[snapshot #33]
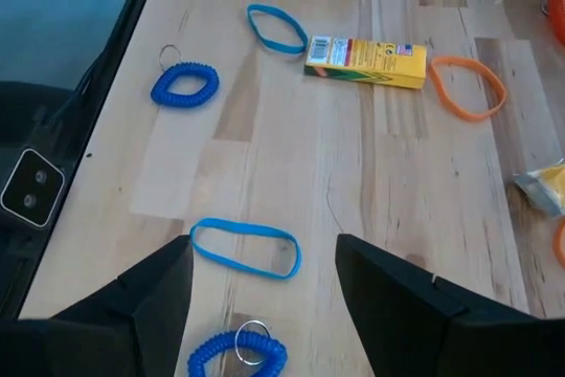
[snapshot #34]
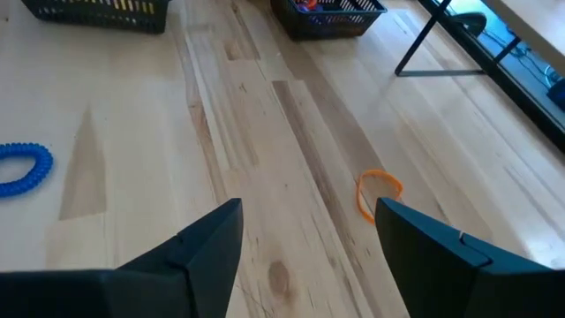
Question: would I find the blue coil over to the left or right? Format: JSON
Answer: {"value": "left"}

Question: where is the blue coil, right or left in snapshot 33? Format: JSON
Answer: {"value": "left"}

